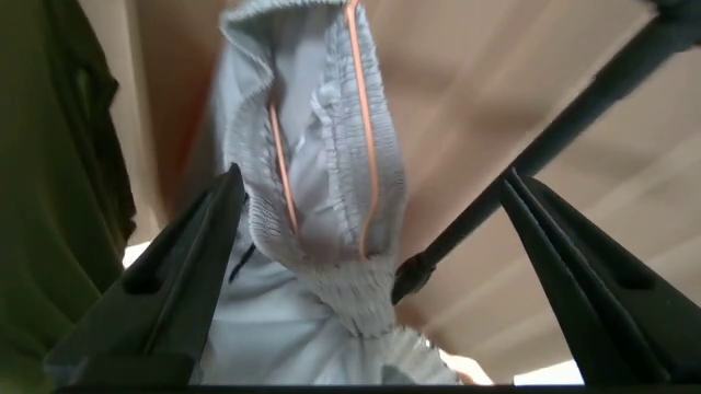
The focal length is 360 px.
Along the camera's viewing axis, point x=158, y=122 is 52 cm out.
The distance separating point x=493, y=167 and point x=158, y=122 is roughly 56 cm.
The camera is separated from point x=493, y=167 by 63 cm.
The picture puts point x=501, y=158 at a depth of 61 cm.
